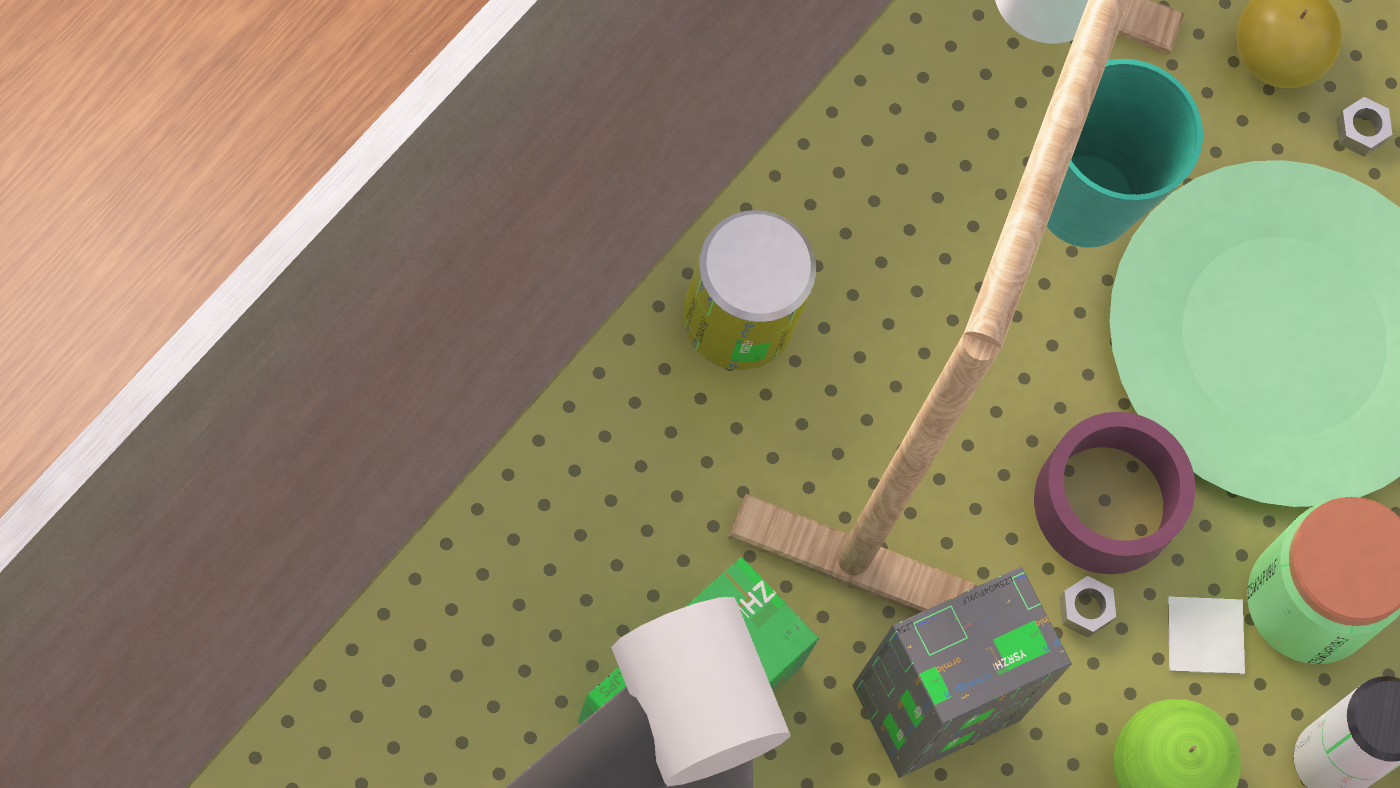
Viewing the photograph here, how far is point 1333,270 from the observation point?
247.7 centimetres

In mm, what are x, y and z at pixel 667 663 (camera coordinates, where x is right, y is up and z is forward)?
(-15, -122, 1671)

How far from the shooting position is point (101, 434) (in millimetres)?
2002

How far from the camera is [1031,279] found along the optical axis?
2456 mm

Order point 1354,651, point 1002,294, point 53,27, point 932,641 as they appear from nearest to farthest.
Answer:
point 1002,294
point 932,641
point 1354,651
point 53,27

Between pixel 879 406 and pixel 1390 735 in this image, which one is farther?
pixel 879 406

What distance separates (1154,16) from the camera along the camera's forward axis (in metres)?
2.508

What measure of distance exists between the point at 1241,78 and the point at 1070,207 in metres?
0.487

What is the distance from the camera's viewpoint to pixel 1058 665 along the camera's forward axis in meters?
2.208

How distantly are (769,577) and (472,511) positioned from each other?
19.5 cm

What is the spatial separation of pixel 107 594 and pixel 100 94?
48.61 inches

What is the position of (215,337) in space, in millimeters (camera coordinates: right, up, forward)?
(-265, 31, 2024)

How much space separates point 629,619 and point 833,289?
0.263 metres

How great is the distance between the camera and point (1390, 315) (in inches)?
97.24

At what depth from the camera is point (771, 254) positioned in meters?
2.324

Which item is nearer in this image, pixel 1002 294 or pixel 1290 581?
pixel 1002 294

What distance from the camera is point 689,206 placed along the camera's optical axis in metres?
3.095

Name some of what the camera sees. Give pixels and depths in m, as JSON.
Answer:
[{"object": "nut", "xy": [1370, 114], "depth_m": 2.508}, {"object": "cup", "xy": [1127, 153], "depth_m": 2.122}]
